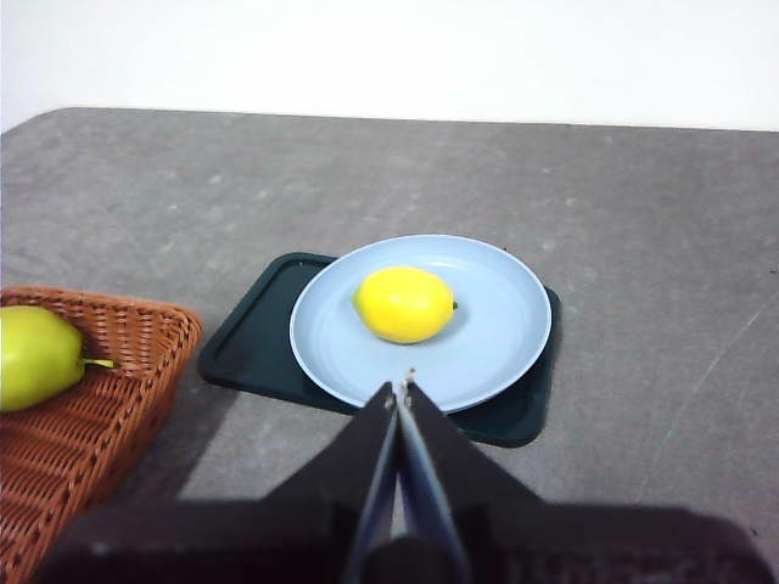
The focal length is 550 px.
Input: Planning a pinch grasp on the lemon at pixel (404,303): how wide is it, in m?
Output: 0.07 meters or so.
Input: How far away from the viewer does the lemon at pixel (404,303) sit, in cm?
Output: Approximately 39 centimeters.
